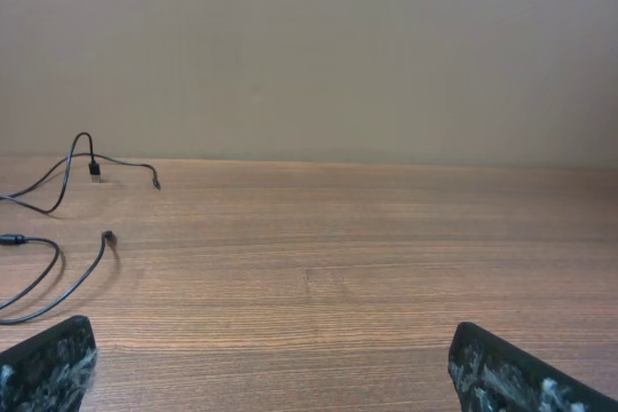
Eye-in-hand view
gripper approach distance the small plug seen at (4, 239) = 27 cm.
the small plug seen at (4, 239) sideways distance from gripper = 29 cm to the left.
